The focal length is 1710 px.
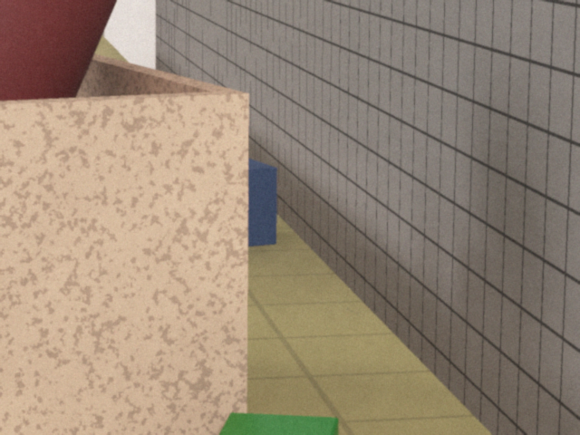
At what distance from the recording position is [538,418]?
76.9cm

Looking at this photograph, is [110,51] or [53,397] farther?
[110,51]

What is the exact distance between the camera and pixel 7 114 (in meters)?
0.447

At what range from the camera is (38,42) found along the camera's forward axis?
504mm

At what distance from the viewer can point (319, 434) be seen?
463 mm

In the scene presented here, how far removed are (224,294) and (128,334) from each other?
30mm

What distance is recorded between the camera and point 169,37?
213.1cm

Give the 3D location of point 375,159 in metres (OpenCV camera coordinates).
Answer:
(0.053, -0.036, 1.065)

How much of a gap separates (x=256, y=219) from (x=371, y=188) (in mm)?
229

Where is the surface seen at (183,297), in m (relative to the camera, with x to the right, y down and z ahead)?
(-0.030, 0.022, 0.478)

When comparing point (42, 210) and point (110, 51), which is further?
point (110, 51)

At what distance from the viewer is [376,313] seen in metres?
1.072

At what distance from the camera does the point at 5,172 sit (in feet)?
1.475

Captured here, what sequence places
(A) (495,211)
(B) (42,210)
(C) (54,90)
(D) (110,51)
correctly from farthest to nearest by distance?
(D) (110,51)
(A) (495,211)
(C) (54,90)
(B) (42,210)

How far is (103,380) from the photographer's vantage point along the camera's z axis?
1.548 ft

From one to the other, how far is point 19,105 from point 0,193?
2.4 centimetres

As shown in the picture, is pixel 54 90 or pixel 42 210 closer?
pixel 42 210

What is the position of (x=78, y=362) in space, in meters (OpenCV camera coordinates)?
(-0.058, 0.040, 0.468)

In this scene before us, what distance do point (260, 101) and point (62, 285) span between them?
40.28 inches

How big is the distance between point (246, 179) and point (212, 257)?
0.078ft

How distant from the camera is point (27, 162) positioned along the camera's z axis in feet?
1.481

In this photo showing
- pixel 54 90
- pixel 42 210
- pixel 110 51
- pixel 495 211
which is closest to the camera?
pixel 42 210

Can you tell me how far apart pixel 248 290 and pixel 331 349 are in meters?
0.106
